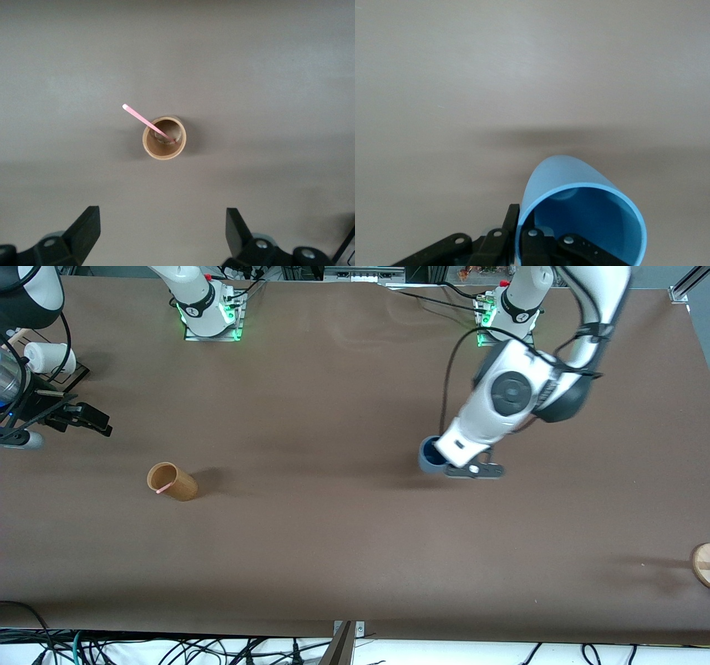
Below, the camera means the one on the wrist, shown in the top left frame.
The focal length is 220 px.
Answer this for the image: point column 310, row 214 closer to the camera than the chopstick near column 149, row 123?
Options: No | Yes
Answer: No
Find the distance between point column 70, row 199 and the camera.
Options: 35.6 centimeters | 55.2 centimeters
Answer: 55.2 centimeters
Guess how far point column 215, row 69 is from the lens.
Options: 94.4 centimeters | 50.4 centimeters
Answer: 50.4 centimeters
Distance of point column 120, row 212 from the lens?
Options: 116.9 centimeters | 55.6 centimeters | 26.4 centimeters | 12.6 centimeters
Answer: 55.6 centimeters
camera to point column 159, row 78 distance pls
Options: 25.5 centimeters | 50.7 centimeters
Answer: 50.7 centimeters
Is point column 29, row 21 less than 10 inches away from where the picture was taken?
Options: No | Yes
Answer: No
